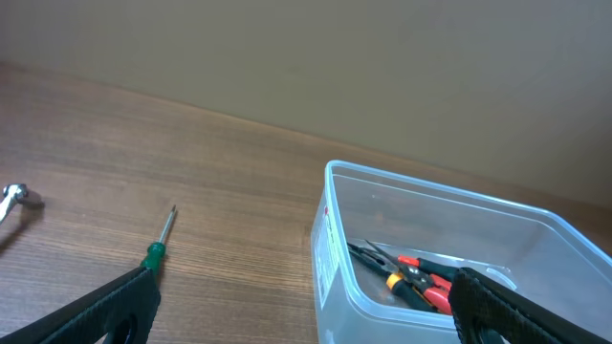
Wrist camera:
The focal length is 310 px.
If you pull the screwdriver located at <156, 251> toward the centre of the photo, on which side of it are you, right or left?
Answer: Right
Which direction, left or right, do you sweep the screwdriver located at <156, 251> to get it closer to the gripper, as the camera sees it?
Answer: Right
